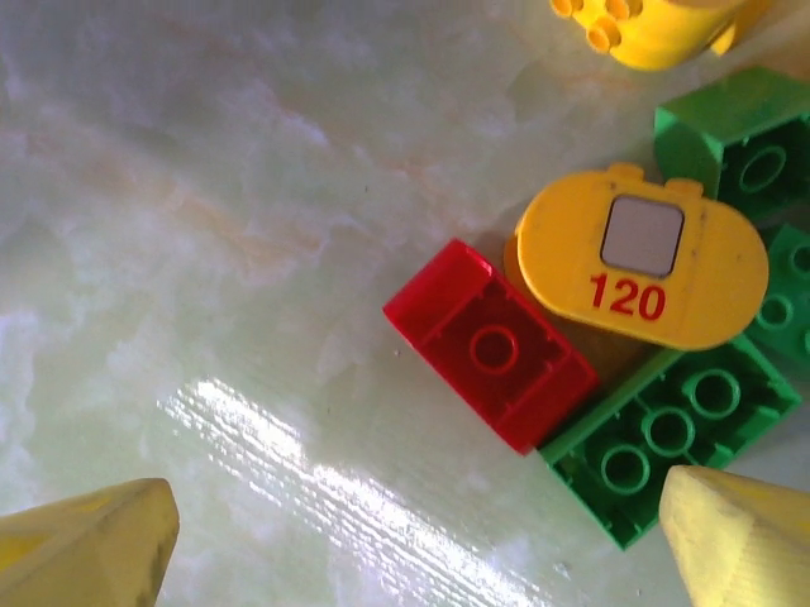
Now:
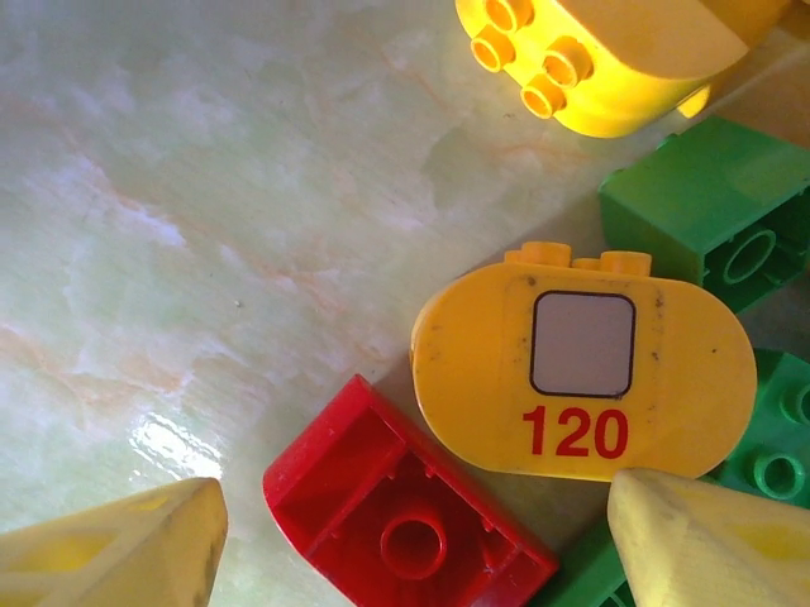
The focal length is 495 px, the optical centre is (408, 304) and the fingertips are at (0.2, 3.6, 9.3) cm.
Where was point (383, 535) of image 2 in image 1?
[473, 339]
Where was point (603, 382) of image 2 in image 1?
[652, 264]
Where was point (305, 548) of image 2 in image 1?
[417, 342]
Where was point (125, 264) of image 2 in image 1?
[285, 158]
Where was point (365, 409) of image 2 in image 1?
[463, 255]
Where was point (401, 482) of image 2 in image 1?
[487, 303]
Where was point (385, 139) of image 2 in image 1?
[480, 69]
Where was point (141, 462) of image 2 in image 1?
[288, 302]
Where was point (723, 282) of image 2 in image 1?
[739, 187]
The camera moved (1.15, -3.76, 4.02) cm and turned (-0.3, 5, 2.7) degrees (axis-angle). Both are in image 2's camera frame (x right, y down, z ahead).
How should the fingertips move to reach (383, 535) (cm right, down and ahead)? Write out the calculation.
Match in image 1: (473, 339)
Lens distortion: small
Corrected for the turn = (473, 339) rotated by (0.3, -5, -2.7) degrees = (431, 334)
Shift in y = 334 − 535 = -201 px
Pixels from centre = 334 − 304 = 30 px
Depth = (focal length × move down − pixels from centre × move ahead) ÷ shift = (495 × (-3.76) − 30 × 4.02) ÷ (-201) = (-1861.2 − 120.6) ÷ (-201) = -1981.8 ÷ (-201) = 9.9 cm
Right of the camera = (x − centre x) × depth ÷ focal length = (383 − 408) × 9.9 ÷ 495 = -0.5 cm
Down from the camera = (y − centre y) × depth ÷ focal length = (535 − 304) × 9.9 ÷ 495 = 4.6 cm
From the fingertips = (right, down, depth) − fingertips = (-0.5, 4.6, 9.9) − (0.2, 3.6, 9.3) = (-0.7, 1.0, 0.6) cm
Between the fingers? maybe
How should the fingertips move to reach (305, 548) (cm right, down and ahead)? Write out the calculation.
Match in image 1: (417, 342)
Lens distortion: small
Corrected for the turn = (417, 342) rotated by (0.3, -5, -2.7) degrees = (375, 340)
Shift in y = 340 − 548 = -208 px
Pixels from centre = 340 − 304 = 36 px
Depth = (focal length × move down − pixels from centre × move ahead) ÷ shift = (495 × (-3.76) − 36 × 4.02) ÷ (-208) = (-1861.2 − 144.72) ÷ (-208) = -2005.92 ÷ (-208) = 9.6 cm
Right of the camera = (x − centre x) × depth ÷ focal length = (305 − 408) × 9.6 ÷ 495 = -2.0 cm
Down from the camera = (y − centre y) × depth ÷ focal length = (548 − 304) × 9.6 ÷ 495 = 4.7 cm
From the fingertips = (right, down, depth) − fingertips = (-2.0, 4.7, 9.6) − (0.2, 3.6, 9.3) = (-2.2, 1.1, 0.3) cm
Between the fingers? maybe
